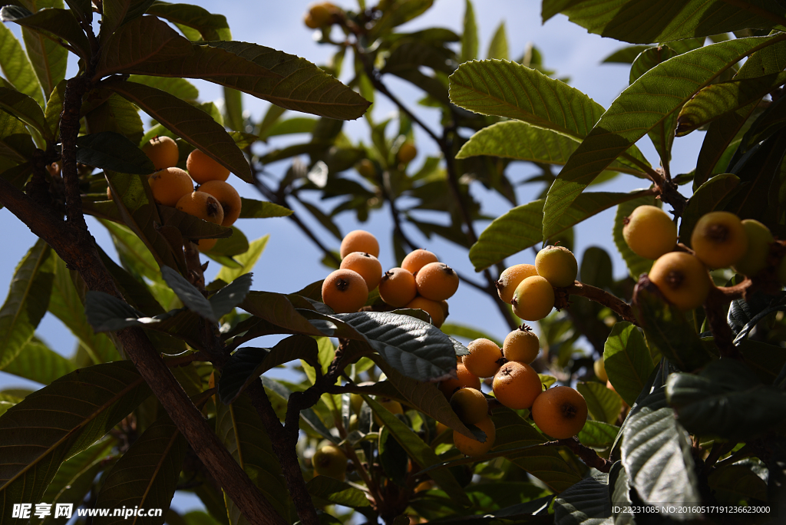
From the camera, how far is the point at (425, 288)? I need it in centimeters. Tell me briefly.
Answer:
Looking through the camera, the point at (425, 288) is about 63.0cm away.
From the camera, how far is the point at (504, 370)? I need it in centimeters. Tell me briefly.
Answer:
Looking through the camera, the point at (504, 370) is about 60.6cm away.
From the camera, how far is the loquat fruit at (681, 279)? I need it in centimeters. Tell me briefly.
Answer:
Looking through the camera, the loquat fruit at (681, 279) is about 45.6cm away.
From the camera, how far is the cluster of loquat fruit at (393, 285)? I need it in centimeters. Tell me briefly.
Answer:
Looking through the camera, the cluster of loquat fruit at (393, 285) is about 63.2cm away.
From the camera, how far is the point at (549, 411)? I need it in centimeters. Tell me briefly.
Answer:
Looking through the camera, the point at (549, 411) is about 58.7cm away.
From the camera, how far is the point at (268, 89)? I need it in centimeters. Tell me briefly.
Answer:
Looking through the camera, the point at (268, 89) is about 61.6cm away.
